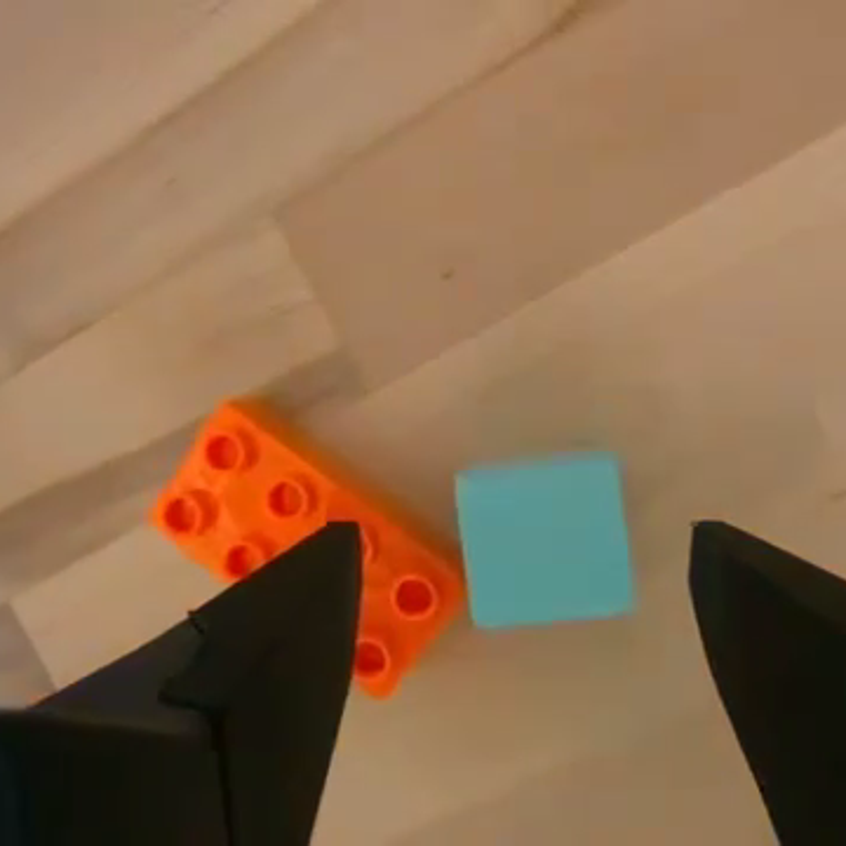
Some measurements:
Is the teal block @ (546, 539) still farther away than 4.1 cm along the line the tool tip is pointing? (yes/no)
No
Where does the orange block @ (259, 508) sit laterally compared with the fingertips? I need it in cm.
Left 4.9 cm
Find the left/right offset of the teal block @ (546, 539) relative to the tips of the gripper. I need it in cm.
Right 0.8 cm
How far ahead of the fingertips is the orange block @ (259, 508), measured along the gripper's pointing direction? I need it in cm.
~4.6 cm
